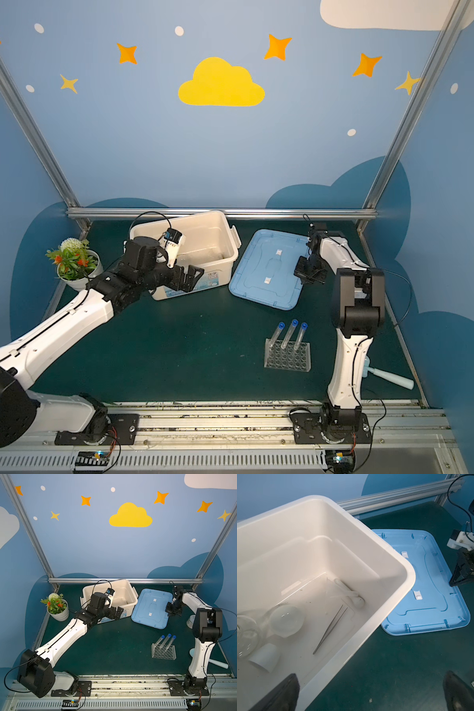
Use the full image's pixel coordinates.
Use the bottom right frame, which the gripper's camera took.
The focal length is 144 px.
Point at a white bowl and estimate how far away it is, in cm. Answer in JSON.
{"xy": [286, 620], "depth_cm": 31.1}
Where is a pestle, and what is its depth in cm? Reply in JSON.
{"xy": [358, 602], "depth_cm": 34.7}
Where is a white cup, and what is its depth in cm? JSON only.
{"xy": [265, 657], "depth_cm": 25.6}
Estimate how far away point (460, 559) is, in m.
0.36
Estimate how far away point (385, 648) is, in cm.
32.4
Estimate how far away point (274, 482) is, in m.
0.32
